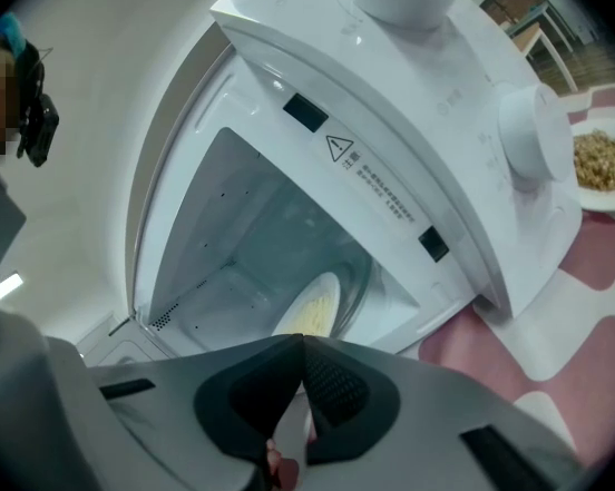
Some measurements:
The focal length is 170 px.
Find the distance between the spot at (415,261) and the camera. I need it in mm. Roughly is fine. 89 mm
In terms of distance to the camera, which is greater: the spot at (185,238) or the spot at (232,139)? the spot at (185,238)
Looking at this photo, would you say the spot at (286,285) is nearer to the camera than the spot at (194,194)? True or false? false
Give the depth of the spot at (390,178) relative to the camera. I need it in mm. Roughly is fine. 77 mm
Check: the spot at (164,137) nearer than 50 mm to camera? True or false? false
